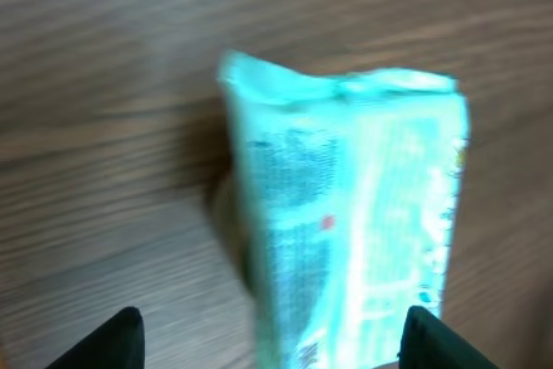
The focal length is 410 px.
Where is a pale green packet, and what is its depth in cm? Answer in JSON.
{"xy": [350, 140], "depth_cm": 11.5}
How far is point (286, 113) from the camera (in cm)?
11.1
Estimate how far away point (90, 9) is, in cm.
17.9
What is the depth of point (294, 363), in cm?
14.1
